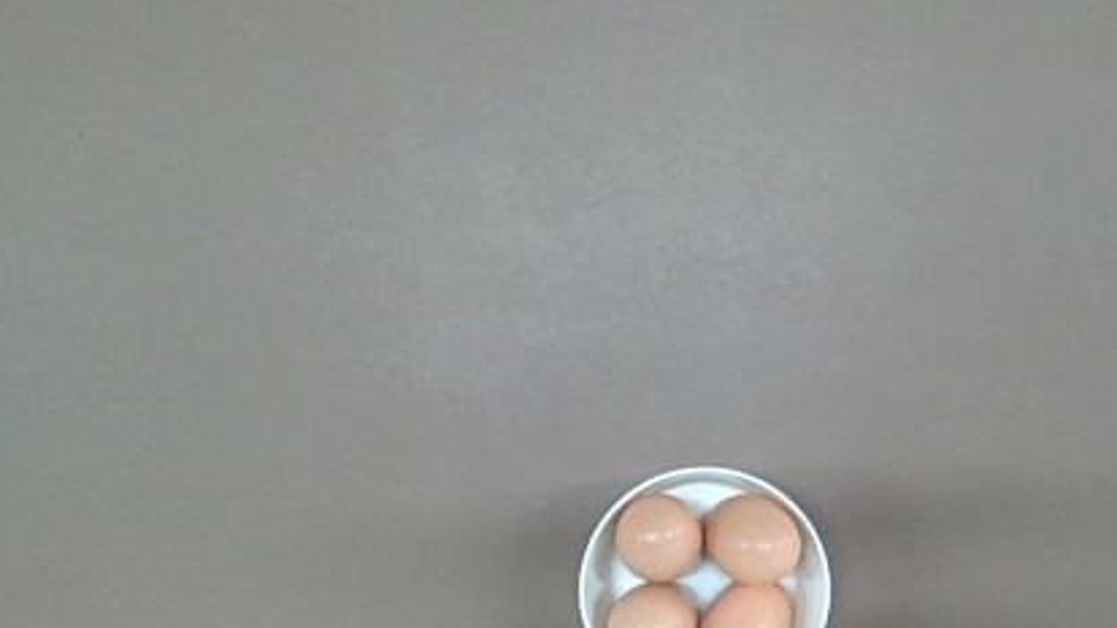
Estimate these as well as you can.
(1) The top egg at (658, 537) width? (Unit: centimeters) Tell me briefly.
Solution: Just about 4.1 cm.
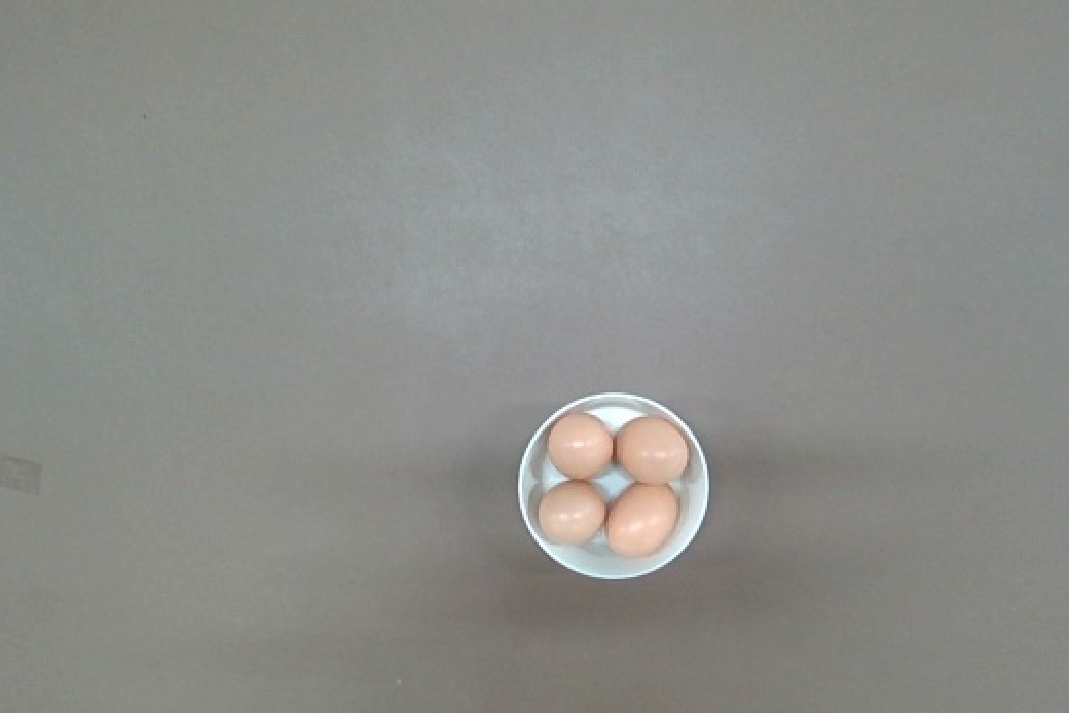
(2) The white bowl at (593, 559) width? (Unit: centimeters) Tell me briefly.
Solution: Just about 12.0 cm.
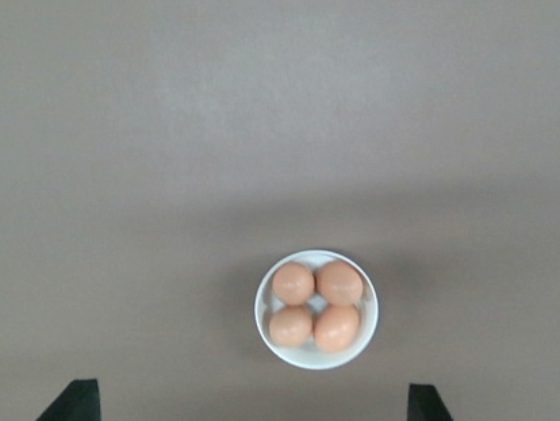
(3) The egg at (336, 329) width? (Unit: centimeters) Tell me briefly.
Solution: Just about 4.2 cm.
